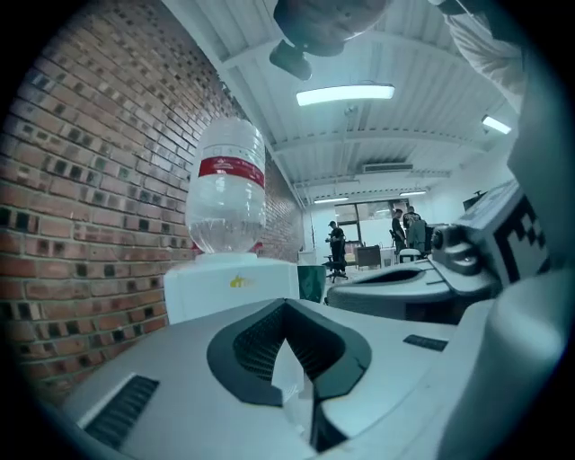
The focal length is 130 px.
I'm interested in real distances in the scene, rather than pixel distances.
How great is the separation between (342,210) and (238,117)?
4.372 meters

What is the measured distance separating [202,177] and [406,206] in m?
6.254

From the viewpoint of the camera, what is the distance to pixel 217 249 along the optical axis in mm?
312

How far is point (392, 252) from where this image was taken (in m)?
3.874

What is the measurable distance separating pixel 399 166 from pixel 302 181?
2.663 meters

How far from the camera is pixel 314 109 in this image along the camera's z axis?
5.568 ft

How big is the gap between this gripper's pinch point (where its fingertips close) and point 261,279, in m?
0.188

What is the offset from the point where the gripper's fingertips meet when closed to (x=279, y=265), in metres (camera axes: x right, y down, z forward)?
(-0.028, 0.037, 0.200)

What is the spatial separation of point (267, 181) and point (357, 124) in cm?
195.5

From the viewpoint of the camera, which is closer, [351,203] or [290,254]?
[290,254]

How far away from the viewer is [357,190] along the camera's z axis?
14.609 ft

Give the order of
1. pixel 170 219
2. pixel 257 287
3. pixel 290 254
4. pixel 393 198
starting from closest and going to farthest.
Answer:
pixel 257 287
pixel 170 219
pixel 290 254
pixel 393 198

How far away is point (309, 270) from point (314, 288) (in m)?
0.298

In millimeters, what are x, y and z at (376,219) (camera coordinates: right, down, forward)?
(3318, -272, 4560)

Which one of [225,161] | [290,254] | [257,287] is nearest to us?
[257,287]

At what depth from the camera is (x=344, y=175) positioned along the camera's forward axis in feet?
11.190

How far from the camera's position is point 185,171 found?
24.24 inches

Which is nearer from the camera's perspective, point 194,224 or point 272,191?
point 194,224

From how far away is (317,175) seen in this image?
3673mm

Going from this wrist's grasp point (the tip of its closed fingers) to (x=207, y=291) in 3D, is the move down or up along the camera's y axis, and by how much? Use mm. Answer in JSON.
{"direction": "down", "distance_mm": 63}

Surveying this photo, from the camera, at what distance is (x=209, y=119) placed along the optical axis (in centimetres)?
76.7

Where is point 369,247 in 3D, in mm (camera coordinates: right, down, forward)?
(2696, 685, 4081)

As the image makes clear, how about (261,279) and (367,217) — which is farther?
(367,217)

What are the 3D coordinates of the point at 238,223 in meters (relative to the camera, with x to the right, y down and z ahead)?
(-0.121, -0.009, 0.318)

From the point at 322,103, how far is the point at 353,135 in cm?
90.2

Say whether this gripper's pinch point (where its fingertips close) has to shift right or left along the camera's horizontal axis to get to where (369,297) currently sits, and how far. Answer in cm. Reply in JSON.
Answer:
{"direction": "right", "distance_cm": 5.3}

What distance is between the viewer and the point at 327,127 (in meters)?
2.061
